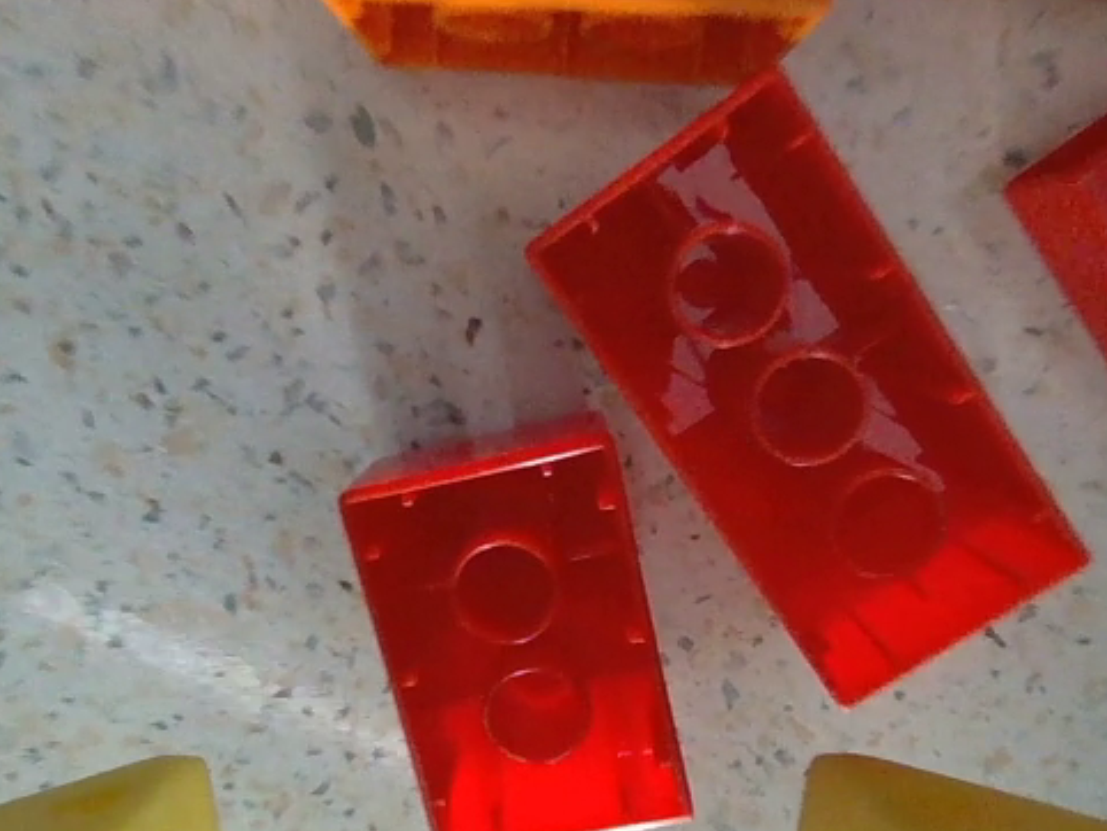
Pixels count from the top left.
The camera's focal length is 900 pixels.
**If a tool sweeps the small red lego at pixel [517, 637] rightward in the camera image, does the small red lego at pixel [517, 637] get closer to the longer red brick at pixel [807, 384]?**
Yes.

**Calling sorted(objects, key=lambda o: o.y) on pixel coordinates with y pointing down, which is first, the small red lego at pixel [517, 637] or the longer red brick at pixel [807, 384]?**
The longer red brick.

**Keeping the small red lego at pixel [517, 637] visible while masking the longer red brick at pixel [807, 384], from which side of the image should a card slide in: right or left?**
Right.

